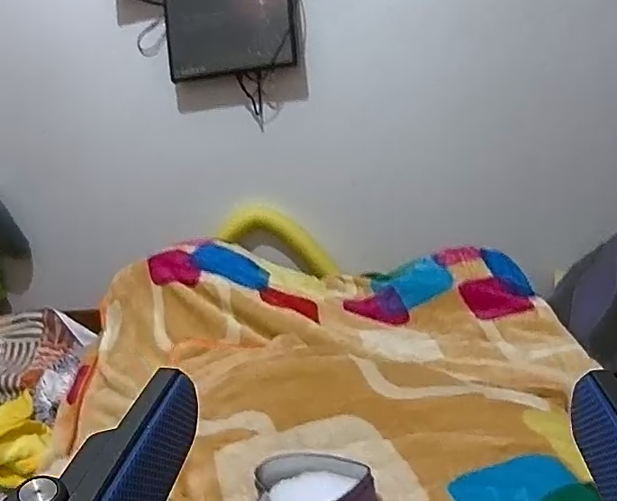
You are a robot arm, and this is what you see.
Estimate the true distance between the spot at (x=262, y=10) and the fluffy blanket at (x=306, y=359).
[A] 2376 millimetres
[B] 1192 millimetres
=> B
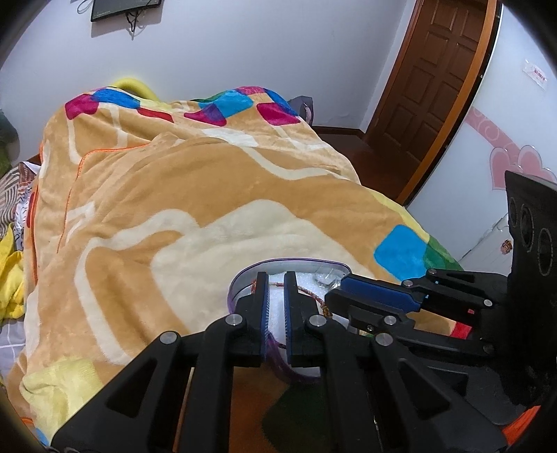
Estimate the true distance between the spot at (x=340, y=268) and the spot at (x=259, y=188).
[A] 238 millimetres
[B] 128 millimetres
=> B
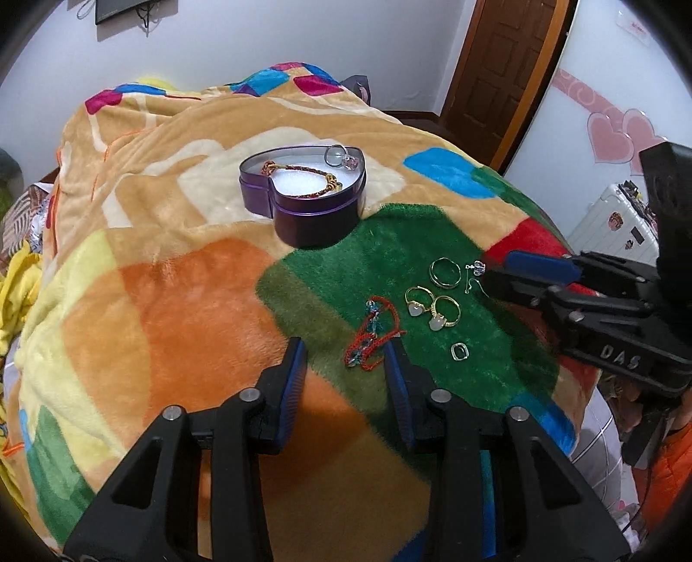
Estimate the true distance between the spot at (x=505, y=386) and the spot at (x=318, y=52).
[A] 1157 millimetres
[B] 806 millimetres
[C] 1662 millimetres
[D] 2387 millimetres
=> C
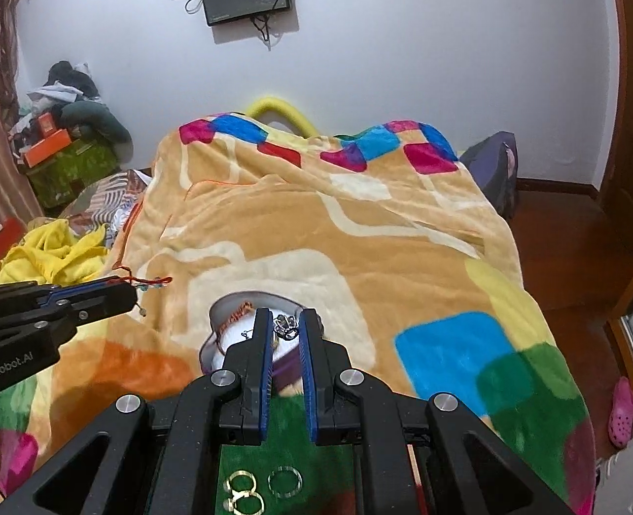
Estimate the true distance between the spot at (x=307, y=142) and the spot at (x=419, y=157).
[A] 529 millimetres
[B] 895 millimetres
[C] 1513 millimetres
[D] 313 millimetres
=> D
